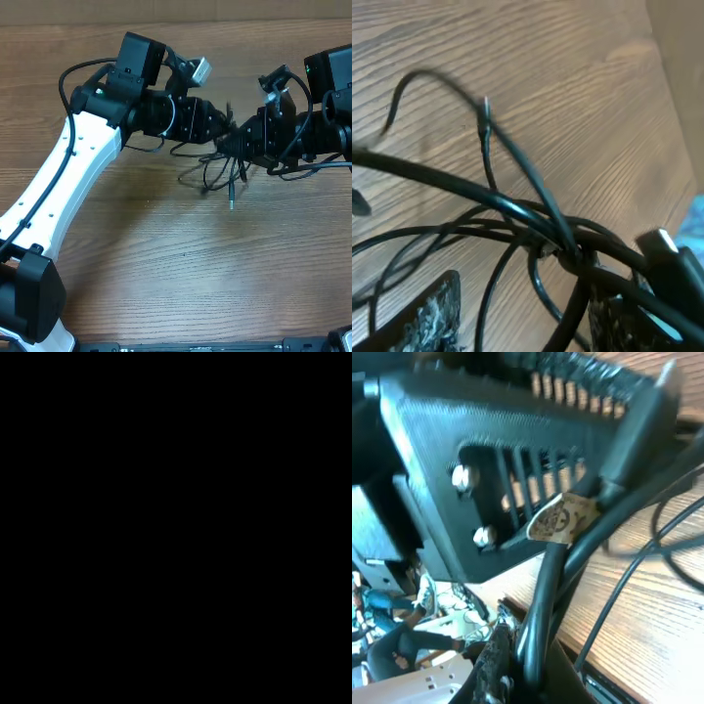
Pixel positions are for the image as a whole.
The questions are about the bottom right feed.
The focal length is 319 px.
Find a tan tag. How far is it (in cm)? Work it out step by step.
Position in the image: (559, 519)
Edges: (542, 541), (586, 497)
Span in pixels = sqrt((586 - 542)^2 + (541 - 497)^2) = 62 px
Physical span: about 1.6 cm
Distance from the camera = focal length * physical span / span in pixels = 319 * 1.6 / 62 = 8.2 cm
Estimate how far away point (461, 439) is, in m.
0.072
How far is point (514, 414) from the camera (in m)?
0.072
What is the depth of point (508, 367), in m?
0.125
